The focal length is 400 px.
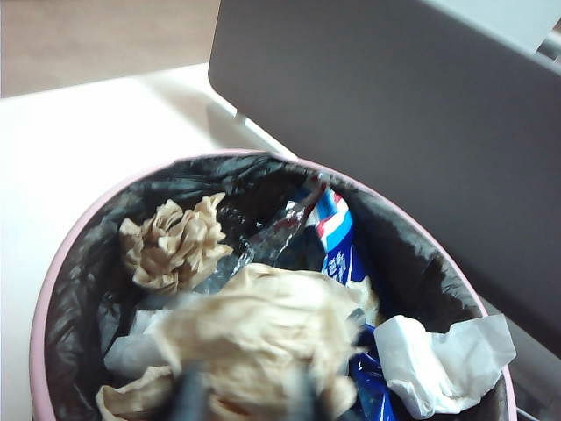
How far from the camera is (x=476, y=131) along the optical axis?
1.724 feet

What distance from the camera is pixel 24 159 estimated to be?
575mm

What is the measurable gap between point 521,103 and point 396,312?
1.156ft

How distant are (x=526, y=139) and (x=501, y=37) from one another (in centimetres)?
12.5

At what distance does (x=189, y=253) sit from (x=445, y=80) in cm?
45.5

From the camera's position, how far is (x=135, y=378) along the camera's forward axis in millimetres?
179

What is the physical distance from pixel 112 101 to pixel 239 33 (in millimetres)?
263

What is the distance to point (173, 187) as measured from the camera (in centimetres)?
24.5

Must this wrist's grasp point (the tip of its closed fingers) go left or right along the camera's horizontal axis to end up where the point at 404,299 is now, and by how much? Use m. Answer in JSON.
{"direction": "right", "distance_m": 0.091}

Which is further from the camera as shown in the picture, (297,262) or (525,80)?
(525,80)

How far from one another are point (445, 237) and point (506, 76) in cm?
24.2

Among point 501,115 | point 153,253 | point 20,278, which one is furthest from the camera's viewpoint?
point 501,115

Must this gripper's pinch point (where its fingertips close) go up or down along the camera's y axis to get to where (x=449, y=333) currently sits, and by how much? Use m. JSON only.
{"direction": "down", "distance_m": 0.034}

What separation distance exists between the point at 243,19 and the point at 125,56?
187.8 centimetres

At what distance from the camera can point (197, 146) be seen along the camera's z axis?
0.719 meters

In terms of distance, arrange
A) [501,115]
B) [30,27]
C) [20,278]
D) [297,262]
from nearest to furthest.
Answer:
[297,262] → [20,278] → [501,115] → [30,27]

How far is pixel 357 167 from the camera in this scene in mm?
663

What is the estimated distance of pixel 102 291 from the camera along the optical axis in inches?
7.70

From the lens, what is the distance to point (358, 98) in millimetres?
611

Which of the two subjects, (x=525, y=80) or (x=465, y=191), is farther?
(x=465, y=191)

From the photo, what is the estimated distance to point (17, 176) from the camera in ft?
1.799

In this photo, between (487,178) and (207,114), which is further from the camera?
(207,114)

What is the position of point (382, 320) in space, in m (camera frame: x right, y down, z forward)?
(0.067, 0.077, 0.277)

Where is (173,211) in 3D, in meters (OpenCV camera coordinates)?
(-0.062, 0.001, 0.221)

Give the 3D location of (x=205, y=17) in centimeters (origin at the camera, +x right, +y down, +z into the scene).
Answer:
(-61.0, -146.4, 305.4)

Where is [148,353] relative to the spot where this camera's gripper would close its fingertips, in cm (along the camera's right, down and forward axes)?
(-5.5, 3.0, 9.2)

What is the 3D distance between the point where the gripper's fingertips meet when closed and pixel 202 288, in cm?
12.7
